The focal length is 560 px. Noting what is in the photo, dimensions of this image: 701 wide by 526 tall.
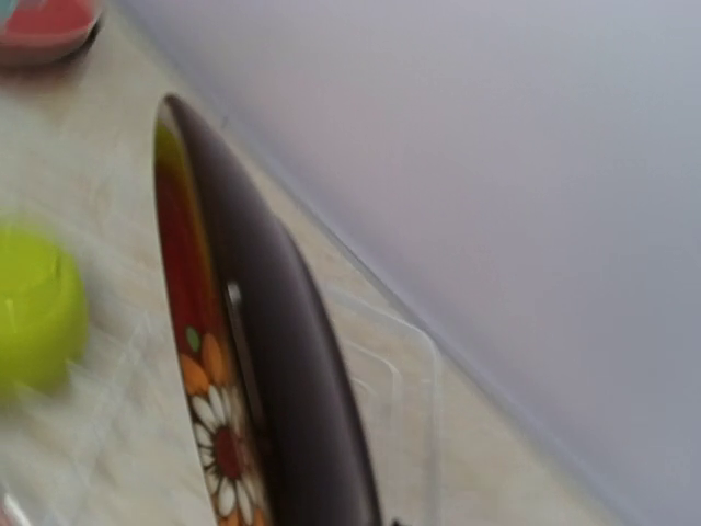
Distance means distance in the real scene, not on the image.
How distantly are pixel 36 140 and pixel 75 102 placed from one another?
0.079m

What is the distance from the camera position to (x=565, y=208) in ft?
1.639

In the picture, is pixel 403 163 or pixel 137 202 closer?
pixel 137 202

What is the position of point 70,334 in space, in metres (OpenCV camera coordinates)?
(-0.167, 0.043, 0.318)

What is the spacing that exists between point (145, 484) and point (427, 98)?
0.423 meters

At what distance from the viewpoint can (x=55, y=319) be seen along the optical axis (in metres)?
0.303

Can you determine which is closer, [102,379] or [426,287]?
[102,379]

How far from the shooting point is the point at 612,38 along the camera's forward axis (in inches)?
16.82

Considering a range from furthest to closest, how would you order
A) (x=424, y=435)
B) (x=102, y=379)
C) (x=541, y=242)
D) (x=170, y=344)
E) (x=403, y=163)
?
(x=403, y=163) → (x=541, y=242) → (x=424, y=435) → (x=170, y=344) → (x=102, y=379)

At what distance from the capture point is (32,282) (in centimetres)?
30.1

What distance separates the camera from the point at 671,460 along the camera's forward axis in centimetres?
51.8

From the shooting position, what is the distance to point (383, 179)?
59.5 cm

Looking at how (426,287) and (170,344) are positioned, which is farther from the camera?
(426,287)

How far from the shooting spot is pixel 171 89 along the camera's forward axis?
0.632 metres

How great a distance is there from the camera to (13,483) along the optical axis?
292mm

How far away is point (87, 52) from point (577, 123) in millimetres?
531

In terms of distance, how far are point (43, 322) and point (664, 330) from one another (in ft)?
1.677

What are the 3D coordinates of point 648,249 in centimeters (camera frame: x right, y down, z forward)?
(27.5, -1.3, 46.9)

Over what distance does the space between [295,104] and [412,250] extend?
213 mm

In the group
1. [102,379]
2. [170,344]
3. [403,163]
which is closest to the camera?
[102,379]

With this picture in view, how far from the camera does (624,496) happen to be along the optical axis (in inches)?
22.13

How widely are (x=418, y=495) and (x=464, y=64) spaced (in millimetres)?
389

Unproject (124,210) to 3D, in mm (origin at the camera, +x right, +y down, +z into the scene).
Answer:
(-196, -46, 475)
